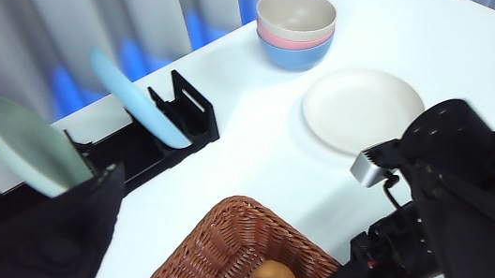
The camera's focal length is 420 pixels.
1. Side of the basket at (217,260) with respect to the end effector: left or right?
(A) left
(B) right
(A)
2. How much reach is still needed along the approach axis to get level with the basket at (217,260)?
(A) 291 millimeters
(B) 181 millimeters
(A)
